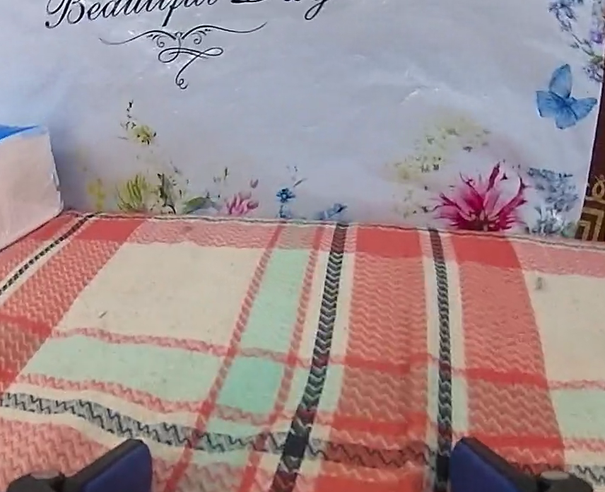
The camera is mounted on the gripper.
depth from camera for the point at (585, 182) 11 inches
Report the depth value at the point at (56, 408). 6 inches
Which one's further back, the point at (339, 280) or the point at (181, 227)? the point at (181, 227)
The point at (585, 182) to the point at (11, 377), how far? 12 inches
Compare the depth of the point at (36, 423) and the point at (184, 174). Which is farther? the point at (184, 174)
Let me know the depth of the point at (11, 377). 7 inches
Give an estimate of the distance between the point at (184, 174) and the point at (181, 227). 2 inches
